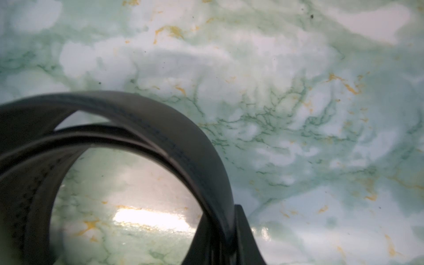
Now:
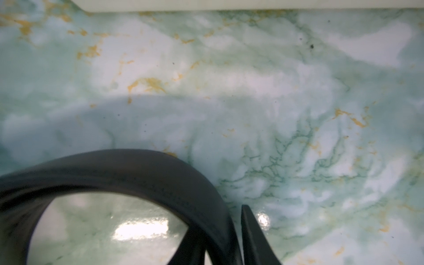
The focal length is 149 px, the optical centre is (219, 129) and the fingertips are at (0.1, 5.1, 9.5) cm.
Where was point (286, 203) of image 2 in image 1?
[274, 151]
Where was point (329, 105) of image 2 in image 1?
[324, 69]
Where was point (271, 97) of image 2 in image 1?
[271, 55]
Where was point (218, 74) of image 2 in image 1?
[227, 30]
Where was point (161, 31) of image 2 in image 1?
out of view
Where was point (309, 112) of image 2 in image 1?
[304, 72]
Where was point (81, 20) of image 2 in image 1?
out of view
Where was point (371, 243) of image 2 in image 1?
[356, 209]
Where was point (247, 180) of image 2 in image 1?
[242, 124]
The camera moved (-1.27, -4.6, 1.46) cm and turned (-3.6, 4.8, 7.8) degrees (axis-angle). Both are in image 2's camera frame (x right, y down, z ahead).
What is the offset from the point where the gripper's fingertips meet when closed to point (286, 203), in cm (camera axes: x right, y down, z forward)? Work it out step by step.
Same point in image 1: (274, 151)
Lens distortion: small
Corrected for the turn = (274, 151) rotated by (3.6, -4.8, -7.8) degrees = (262, 135)
Parallax in y = 135 − 203 = -68 px
Pixels from centre = 135 − 129 = 6 px
Depth = (focal length × move down − pixels from centre × move ahead) ÷ parallax = (149 × (-4.6) − 6 × 1.46) ÷ (-68) = (-685.4 − 8.76) ÷ (-68) = -694.16 ÷ (-68) = 10.2 cm
Right of the camera ≈ 4.5 cm
Down from the camera ≈ 4.7 cm
Offset = (right, down, depth) − fingertips = (4.5, 4.7, 10.2) − (0.1, 5.1, 9.5) = (4.4, -0.4, 0.7) cm
Between the fingers? maybe
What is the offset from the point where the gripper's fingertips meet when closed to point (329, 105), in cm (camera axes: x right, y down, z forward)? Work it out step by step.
Same point in image 1: (324, 69)
Lens distortion: small
Corrected for the turn = (324, 69) rotated by (3.6, -4.8, -7.8) degrees = (300, 49)
Parallax in y = 49 − 105 = -56 px
Pixels from centre = 49 − 129 = -80 px
Depth = (focal length × move down − pixels from centre × move ahead) ÷ parallax = (149 × (-4.6) − (-80) × 1.46) ÷ (-56) = (-685.4 − (-116.8)) ÷ (-56) = -568.6 ÷ (-56) = 10.2 cm
Right of the camera = (x − centre x) × depth ÷ focal length = (329 − 219) × 10.2 ÷ 149 = 7.5 cm
Down from the camera = (y − centre y) × depth ÷ focal length = (105 − 129) × 10.2 ÷ 149 = -1.6 cm
Offset = (right, down, depth) − fingertips = (7.5, -1.6, 10.2) − (0.1, 5.1, 9.5) = (7.4, -6.7, 0.7) cm
Between the fingers? no
